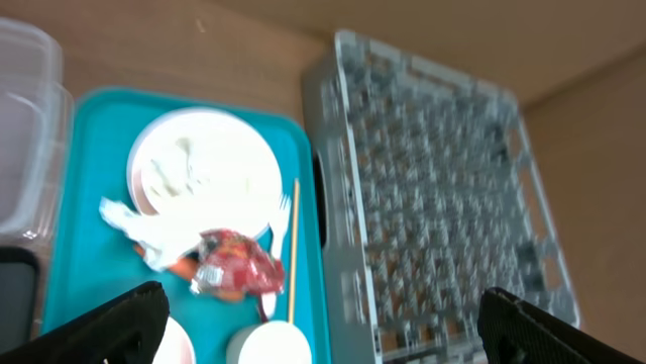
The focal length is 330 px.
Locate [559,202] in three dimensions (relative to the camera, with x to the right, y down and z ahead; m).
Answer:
(0.661, 0.055, 0.909)

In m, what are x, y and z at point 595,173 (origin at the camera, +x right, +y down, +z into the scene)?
(0.705, -0.025, 0.842)

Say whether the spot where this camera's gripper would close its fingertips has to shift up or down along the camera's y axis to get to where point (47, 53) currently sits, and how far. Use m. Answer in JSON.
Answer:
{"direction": "up", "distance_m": 0.148}

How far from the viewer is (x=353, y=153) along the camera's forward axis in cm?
44.4

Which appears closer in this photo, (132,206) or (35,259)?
(35,259)

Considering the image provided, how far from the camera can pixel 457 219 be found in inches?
24.74

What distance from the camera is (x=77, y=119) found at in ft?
1.20

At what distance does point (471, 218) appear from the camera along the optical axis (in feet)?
2.14

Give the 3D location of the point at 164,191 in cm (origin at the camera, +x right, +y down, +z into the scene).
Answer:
(-17.7, 0.9, 36.2)

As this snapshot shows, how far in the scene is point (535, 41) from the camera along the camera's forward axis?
0.69m

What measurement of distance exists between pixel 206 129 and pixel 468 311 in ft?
1.70

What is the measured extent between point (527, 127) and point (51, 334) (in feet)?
3.80

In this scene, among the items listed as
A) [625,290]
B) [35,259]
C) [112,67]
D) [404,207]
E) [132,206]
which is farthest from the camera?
[625,290]

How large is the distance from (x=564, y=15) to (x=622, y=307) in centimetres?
69.1

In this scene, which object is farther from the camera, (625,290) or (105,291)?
(625,290)

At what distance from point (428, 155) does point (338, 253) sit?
304mm

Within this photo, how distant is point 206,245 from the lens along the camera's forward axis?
0.34m

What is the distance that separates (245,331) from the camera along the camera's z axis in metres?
0.36

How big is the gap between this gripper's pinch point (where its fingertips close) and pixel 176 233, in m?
0.27

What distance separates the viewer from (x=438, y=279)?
55.7 centimetres

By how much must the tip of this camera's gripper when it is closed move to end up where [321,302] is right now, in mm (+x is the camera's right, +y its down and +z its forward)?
(-2, 130, 354)

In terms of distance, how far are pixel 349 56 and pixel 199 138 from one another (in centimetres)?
26.5

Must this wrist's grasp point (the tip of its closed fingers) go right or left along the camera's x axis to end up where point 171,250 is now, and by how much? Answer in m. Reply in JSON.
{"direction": "left", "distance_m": 0.154}

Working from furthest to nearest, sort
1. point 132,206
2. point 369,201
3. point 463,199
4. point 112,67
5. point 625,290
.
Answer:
1. point 625,290
2. point 463,199
3. point 369,201
4. point 112,67
5. point 132,206

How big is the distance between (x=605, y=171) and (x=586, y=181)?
46 mm

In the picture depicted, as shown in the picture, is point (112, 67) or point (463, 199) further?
point (463, 199)

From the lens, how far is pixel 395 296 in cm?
49.9
